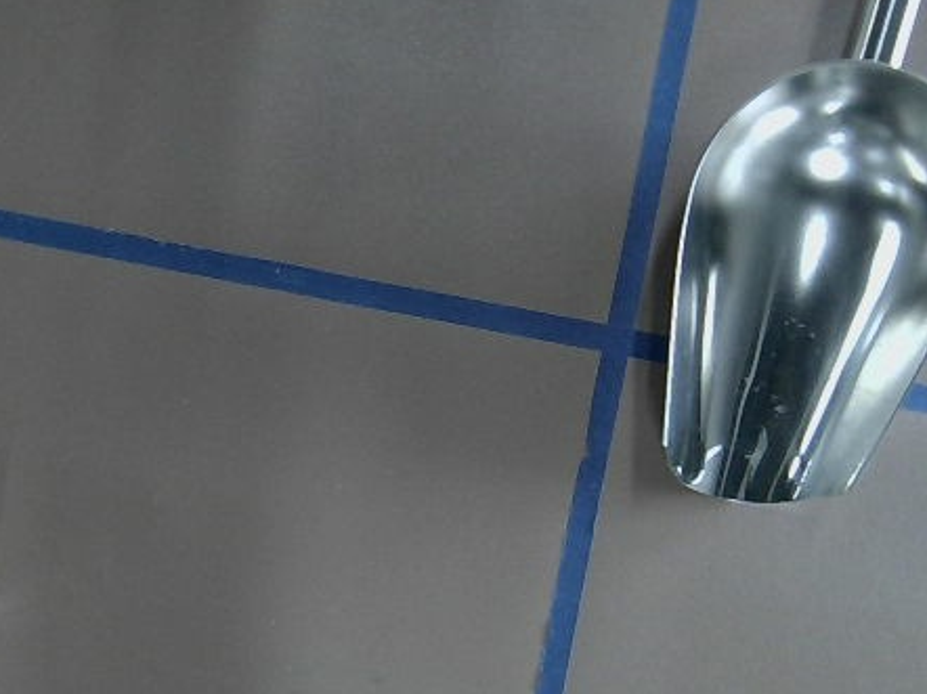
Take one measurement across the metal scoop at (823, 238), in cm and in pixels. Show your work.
Physical span ≈ 14.9 cm
Opposite edges: (698, 491), (906, 74)
Span in pixels = sqrt((906 - 698)^2 + (491 - 74)^2) = 466 px
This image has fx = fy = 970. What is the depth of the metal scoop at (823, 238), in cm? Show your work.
Distance = focal length * physical span / span in pixels = 970 * 14.9 / 466 = 31.0 cm
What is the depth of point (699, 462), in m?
0.34
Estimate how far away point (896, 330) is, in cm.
32.5
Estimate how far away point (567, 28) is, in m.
0.35
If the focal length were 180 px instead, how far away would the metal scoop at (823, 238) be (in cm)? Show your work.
Distance = focal length * physical span / span in pixels = 180 * 14.9 / 466 = 5.8 cm
